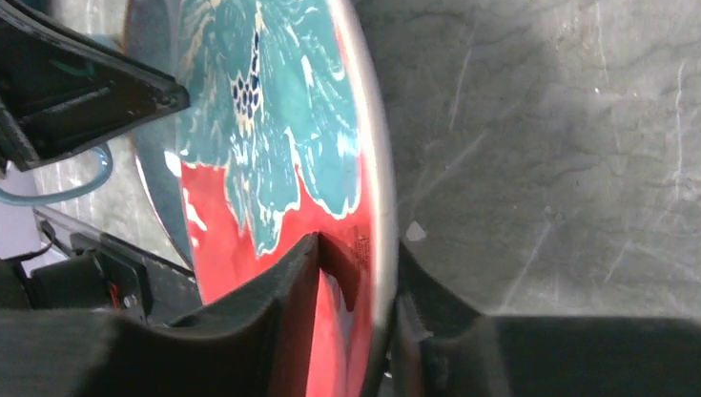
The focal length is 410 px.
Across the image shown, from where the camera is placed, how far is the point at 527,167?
5.72 inches

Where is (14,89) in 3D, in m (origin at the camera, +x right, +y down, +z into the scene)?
(-0.155, -0.051, 0.195)

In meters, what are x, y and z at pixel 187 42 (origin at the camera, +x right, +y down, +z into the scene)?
(-0.090, -0.086, 0.230)

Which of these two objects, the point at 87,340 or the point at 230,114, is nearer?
the point at 87,340

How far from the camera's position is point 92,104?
21.6 cm

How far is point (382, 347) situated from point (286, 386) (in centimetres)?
2.4

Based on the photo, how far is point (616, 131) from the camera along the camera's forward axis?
0.12 metres

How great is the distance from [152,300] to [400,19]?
37.4 cm

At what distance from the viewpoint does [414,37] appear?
16.4 centimetres

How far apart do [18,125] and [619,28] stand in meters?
0.25

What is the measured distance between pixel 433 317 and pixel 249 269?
16.1 cm

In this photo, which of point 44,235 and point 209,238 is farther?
point 44,235

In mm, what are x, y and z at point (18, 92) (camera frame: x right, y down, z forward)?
(-154, -50, 197)

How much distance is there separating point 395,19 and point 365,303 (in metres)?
0.12

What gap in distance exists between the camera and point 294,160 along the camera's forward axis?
165 millimetres

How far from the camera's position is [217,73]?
21.6 centimetres

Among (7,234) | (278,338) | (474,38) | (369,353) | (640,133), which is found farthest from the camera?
(7,234)

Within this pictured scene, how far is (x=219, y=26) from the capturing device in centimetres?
20.1

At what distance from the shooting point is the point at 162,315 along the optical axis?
407 mm

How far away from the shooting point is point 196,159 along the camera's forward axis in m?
0.26

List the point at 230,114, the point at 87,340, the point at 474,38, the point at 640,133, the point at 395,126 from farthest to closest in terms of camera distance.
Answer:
1. the point at 230,114
2. the point at 395,126
3. the point at 474,38
4. the point at 640,133
5. the point at 87,340

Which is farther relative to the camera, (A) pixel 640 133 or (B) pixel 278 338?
(A) pixel 640 133

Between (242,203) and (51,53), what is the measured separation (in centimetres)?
11.2
